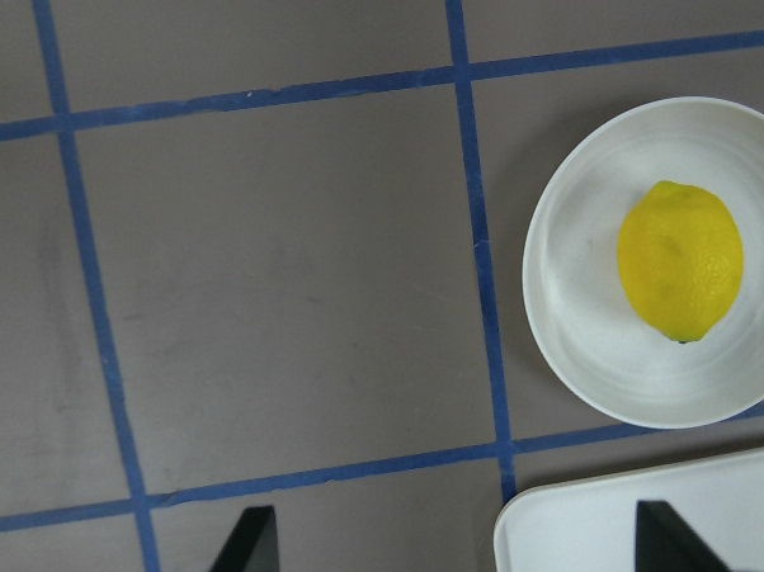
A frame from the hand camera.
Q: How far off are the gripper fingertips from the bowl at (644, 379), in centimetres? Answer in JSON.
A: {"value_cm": 26.3}
